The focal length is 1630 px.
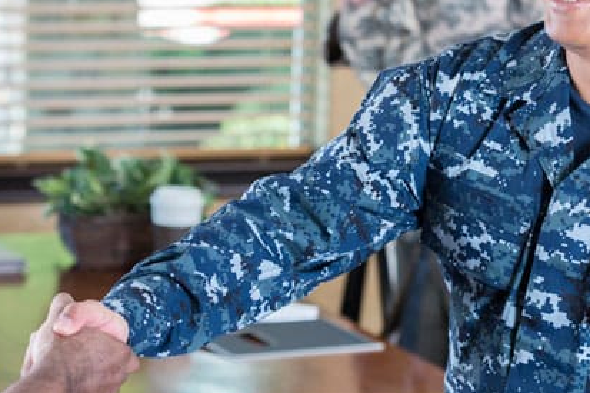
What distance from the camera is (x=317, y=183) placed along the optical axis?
1902 millimetres

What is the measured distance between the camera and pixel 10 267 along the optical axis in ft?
11.0

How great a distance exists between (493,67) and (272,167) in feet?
9.75

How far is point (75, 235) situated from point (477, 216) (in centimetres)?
163

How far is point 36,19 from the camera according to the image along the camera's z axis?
4669 mm

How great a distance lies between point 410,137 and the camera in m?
1.88

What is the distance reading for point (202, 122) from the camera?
15.9ft

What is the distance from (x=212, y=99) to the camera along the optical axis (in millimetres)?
4824

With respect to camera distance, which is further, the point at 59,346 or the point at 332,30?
the point at 332,30

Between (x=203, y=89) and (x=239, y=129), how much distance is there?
0.53 feet

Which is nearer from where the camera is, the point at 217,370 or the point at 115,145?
the point at 217,370

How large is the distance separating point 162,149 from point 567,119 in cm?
307

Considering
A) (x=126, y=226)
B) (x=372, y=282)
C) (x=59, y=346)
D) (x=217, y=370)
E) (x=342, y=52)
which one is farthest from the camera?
(x=372, y=282)

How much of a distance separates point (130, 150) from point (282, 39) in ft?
1.84

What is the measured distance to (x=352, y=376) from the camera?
263 centimetres

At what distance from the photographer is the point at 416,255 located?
11.6 ft

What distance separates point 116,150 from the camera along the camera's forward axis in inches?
188

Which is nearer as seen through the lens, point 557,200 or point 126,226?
point 557,200

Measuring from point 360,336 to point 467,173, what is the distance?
1.09 meters

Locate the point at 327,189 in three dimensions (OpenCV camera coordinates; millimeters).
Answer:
(38, -8, 1895)

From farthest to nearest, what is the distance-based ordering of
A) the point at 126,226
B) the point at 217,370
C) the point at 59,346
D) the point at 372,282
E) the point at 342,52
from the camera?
the point at 372,282
the point at 342,52
the point at 126,226
the point at 217,370
the point at 59,346

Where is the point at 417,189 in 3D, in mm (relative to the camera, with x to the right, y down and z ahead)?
(143, -8, 1901)

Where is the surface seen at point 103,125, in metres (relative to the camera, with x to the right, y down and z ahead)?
(-0.56, -0.21, 4.75)
